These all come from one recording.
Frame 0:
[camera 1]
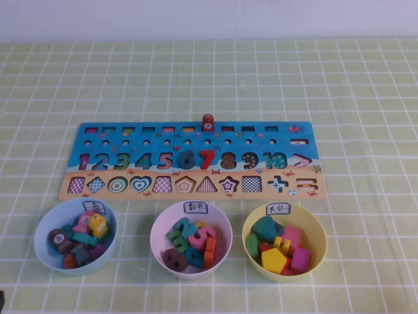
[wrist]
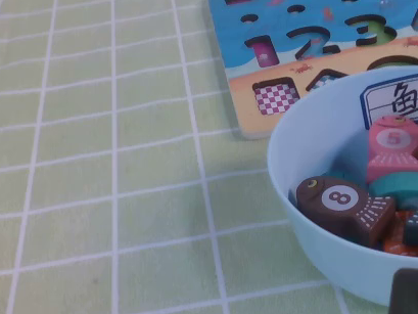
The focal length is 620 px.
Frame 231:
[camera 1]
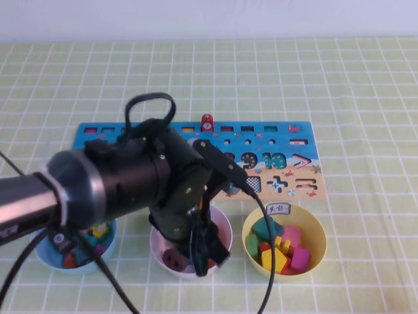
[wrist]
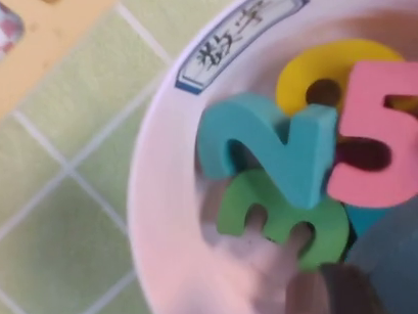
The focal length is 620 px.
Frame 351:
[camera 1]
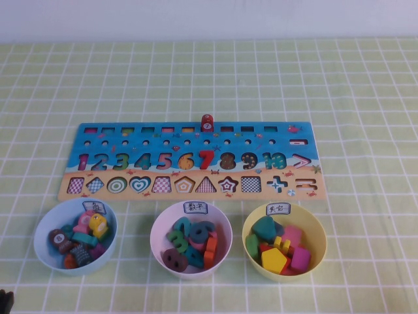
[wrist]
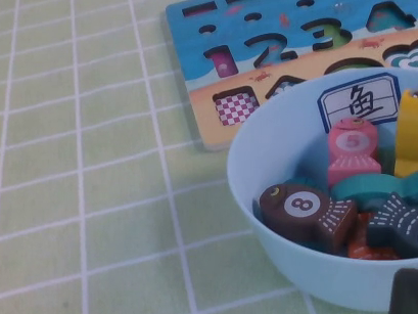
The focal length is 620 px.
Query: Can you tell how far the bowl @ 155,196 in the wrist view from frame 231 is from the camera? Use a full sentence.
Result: The camera is 16.9 centimetres from the bowl @ 155,196 in the wrist view from frame 231.
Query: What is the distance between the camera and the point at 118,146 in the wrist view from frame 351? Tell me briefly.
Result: Depth: 37.3 centimetres.
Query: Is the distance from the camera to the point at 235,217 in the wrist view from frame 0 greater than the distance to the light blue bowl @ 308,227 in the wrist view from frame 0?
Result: Yes.
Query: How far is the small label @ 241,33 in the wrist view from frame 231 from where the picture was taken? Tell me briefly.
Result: Maybe 16.2 centimetres.
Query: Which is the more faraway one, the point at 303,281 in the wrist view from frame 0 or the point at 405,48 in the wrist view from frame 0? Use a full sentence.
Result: It would be the point at 405,48 in the wrist view from frame 0.
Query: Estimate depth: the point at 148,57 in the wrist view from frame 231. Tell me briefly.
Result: Its depth is about 20.1 centimetres.
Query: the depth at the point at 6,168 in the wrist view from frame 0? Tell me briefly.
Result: Estimated at 36.6 centimetres.
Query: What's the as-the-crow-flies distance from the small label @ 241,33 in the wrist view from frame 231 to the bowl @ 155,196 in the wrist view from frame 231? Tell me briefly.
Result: I get 4.9 centimetres.
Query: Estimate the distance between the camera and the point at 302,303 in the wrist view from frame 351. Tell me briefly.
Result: That's 26.4 centimetres.
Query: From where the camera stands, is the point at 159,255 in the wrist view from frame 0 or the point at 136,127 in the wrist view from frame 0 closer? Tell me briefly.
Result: the point at 159,255 in the wrist view from frame 0
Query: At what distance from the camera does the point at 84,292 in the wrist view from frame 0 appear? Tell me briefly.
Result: Roughly 28.5 centimetres from the viewpoint.
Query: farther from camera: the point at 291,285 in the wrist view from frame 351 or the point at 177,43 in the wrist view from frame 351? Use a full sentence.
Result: The point at 177,43 in the wrist view from frame 351 is more distant.
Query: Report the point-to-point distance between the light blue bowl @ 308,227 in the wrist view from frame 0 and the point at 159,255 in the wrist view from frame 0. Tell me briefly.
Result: Around 8.5 centimetres.
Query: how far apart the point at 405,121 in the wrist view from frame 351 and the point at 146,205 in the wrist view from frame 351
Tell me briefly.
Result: 13.8 centimetres
